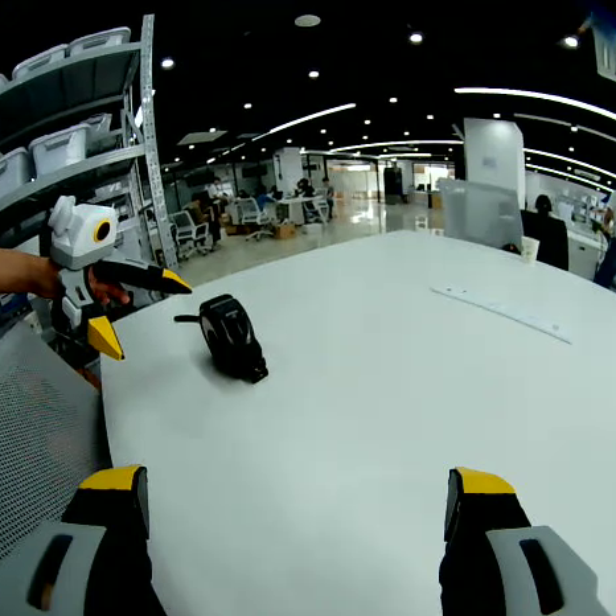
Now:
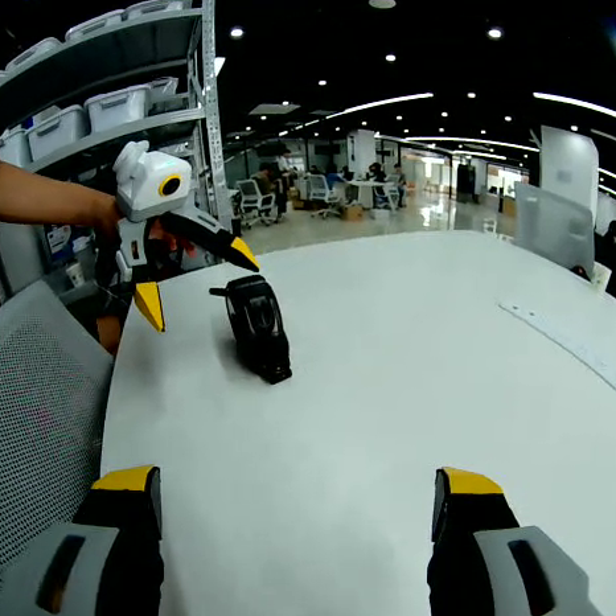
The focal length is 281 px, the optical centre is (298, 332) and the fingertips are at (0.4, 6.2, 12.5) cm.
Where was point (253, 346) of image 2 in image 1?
[231, 355]
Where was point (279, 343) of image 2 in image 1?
[253, 349]
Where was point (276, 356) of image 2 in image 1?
[253, 360]
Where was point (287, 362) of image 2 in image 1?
[263, 363]
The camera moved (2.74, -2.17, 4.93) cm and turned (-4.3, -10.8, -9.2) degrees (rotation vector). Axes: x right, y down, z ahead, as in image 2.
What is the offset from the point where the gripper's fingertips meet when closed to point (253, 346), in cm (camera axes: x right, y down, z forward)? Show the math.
Same point in image 1: (231, 355)
Lens distortion: small
Without the rotation = (231, 355) rotated by (4.3, 10.8, 9.2) degrees = (284, 327)
Parallax in x = 284 − 253 = 31 px
Pixels from centre = 284 − 298 = -14 px
Depth = (focal length × move right − pixels from centre × move ahead) / parallax = (281 × 2.74 − (-14) × 4.93) / 31 = (769.94 − (-69.02)) / 31 = 838.96 / 31 = 27.1 cm
Right of the camera ≈ -4.4 cm
Down from the camera ≈ 1.5 cm
Offset = (right, down, depth) − fingertips = (-4.4, 1.5, 27.1) − (0.4, 6.2, 12.5) = (-4.8, -4.7, 14.6) cm
Between the fingers? no
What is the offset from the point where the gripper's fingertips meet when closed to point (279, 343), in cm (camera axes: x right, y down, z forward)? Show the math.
Same point in image 1: (253, 349)
Lens distortion: small
Without the rotation = (253, 349) rotated by (4.3, 10.8, 9.2) degrees = (306, 325)
Parallax in x = 306 − 279 = 27 px
Pixels from centre = 306 − 298 = 8 px
Depth = (focal length × move right − pixels from centre × move ahead) / parallax = (281 × 2.74 − 8 × 4.93) / 27 = (769.94 − 39.44) / 27 = 730.5 / 27 = 27.1 cm
Right of the camera = (x − centre x) × depth / focal length = (279 − 298) × 27.1 / 281 = -1.8 cm
Down from the camera = (y − centre y) × depth / focal length = (343 − 332) × 27.1 / 281 = 1.1 cm
Offset = (right, down, depth) − fingertips = (-1.8, 1.1, 27.1) − (0.4, 6.2, 12.5) = (-2.2, -5.1, 14.6) cm
Between the fingers? no
